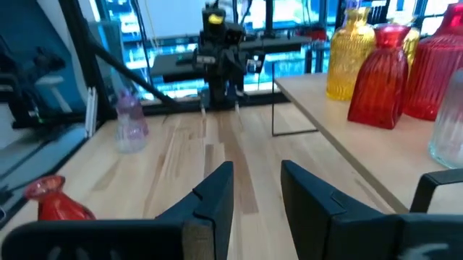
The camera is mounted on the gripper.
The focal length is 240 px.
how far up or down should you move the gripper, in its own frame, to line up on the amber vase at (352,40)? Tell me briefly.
Move 0.059 m up.

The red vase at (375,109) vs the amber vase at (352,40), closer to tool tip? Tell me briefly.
That's the red vase.

